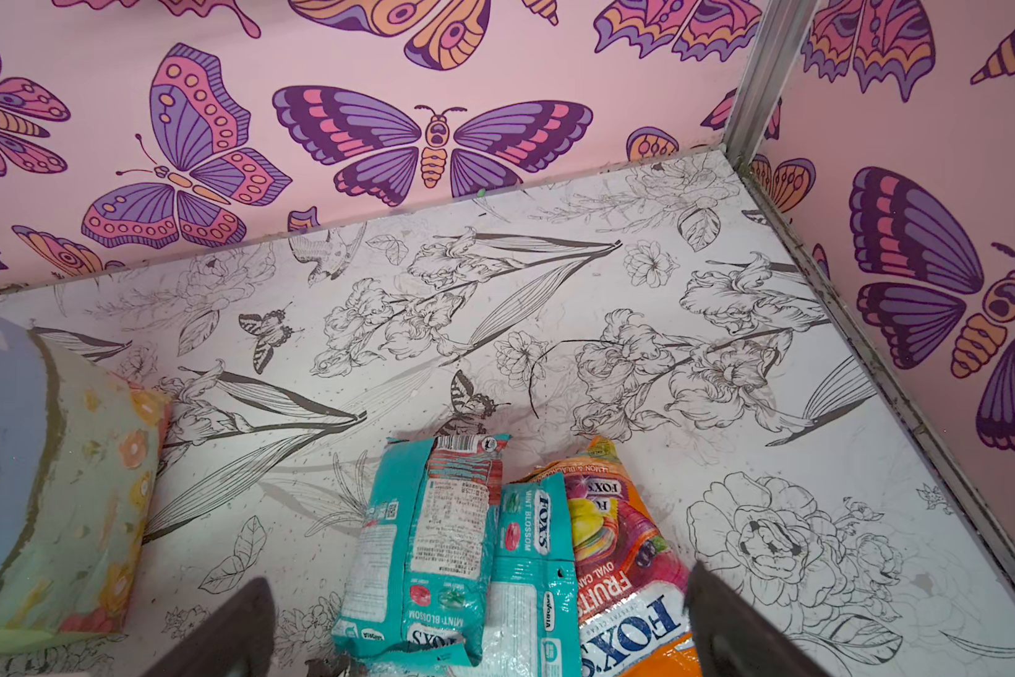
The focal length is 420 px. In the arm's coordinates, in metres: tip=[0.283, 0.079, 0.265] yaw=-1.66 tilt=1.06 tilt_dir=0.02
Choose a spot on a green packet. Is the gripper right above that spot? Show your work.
Green packet: pixel (533, 632)
Spot straight below the gripper: (535, 636)
Gap right in the picture ≈ -0.001 m
Gap up in the picture ≈ 0.002 m
Picture right, in the arm's axes = (cos(yaw), sin(yaw)) = (cos(-1.66), sin(-1.66)) = (-0.089, -0.996)
Picture up, in the arm's axes = (-sin(yaw), cos(yaw)) = (0.996, -0.089)
Move = gap right × picture right + gap up × picture up = -0.001 × (-0.089, -0.996) + 0.002 × (0.996, -0.089) = (0.002, 0.001) m
Goal = tip + move = (0.283, 0.079) + (0.002, 0.001) = (0.285, 0.080) m
Length of the move = √(0.002² + 0.001²) = 0.002 m
Lined up (within 0.02 m)? 0.002 < 0.02, so yes
